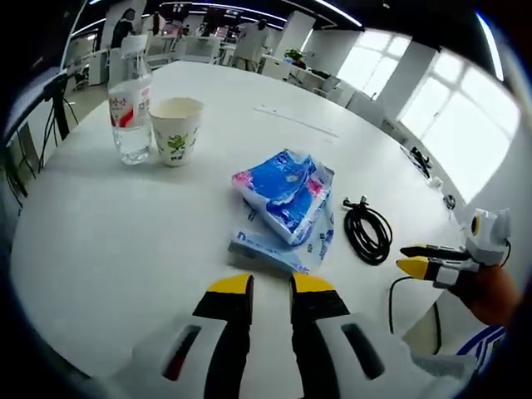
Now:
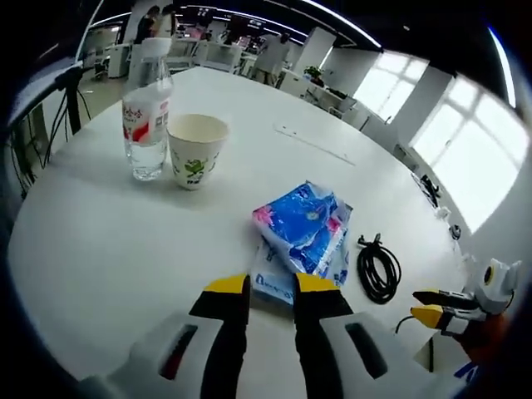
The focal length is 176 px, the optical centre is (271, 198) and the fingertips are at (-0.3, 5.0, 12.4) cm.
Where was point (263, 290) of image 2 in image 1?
[244, 244]
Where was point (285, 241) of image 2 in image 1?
[262, 197]
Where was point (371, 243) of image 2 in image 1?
[357, 204]
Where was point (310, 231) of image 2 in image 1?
[289, 190]
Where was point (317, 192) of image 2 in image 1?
[296, 158]
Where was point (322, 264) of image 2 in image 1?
[305, 223]
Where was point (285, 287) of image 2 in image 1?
[268, 244]
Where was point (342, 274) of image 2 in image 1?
[329, 234]
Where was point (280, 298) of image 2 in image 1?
[262, 251]
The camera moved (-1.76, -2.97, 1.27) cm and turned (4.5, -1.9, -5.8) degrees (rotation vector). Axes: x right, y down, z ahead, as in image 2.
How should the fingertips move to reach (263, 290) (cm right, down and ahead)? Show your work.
Match in image 1: (244, 244)
Lens distortion: too large to triangulate
Depth ~ 14.4 cm
Right of the camera ~ -0.8 cm
Down from the camera ~ 8.4 cm
From the fingertips = (right, down, depth) - fingertips = (-0.8, 8.4, 14.4) - (-0.3, 5.0, 12.4) = (-0.5, 3.4, 2.0) cm
Is that point where the fingertips would close? no
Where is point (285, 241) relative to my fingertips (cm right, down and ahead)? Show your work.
Match in image 1: (262, 197)
Lens distortion: small
Without the rotation = (262, 197) rotated by (-4.5, 1.9, 5.8) degrees = (267, 210)
Parallax in y = 210 - 241 = -31 px
Pixels from centre = 210 - 198 = 12 px
Depth = (focal length * move down - pixels from centre * move ahead) / parallax = (176 * (-2.97) - 12 * 1.27) / (-31) = (-522.72 - 15.24) / (-31) = -537.96 / (-31) = 17.4 cm
Right of the camera = (x - centre x) * depth / focal length = (285 - 271) * 17.4 / 176 = 1.4 cm
Down from the camera = (y - centre y) * depth / focal length = (241 - 198) * 17.4 / 176 = 4.3 cm
From the fingertips = (right, down, depth) - fingertips = (1.4, 4.3, 17.4) - (-0.3, 5.0, 12.4) = (1.7, -0.7, 5.0) cm
Is that point where the fingertips would close? no
